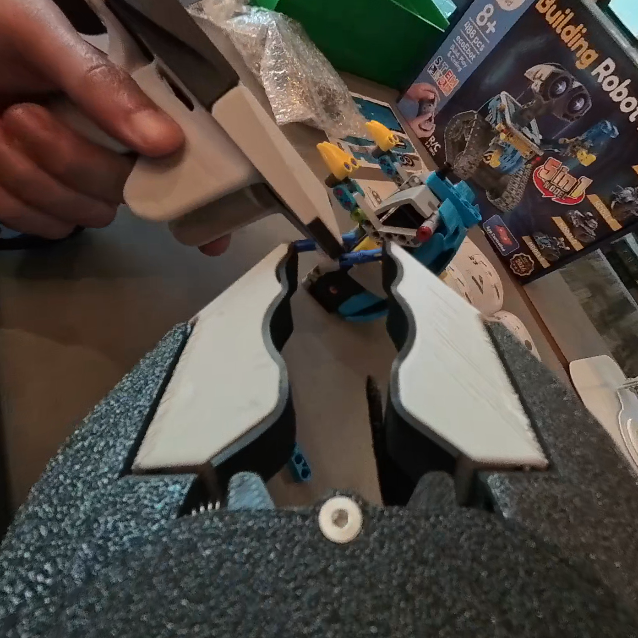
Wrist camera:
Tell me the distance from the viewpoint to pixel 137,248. I'd estimate 0.222 meters.
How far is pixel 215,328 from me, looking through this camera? Its depth is about 0.094 meters.
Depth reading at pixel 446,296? Somewhere near 0.100 meters.
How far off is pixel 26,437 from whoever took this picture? Looks like 0.166 meters.
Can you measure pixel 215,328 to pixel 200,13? Estimated: 0.394 meters.
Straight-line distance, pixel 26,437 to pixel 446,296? Approximately 0.176 meters.
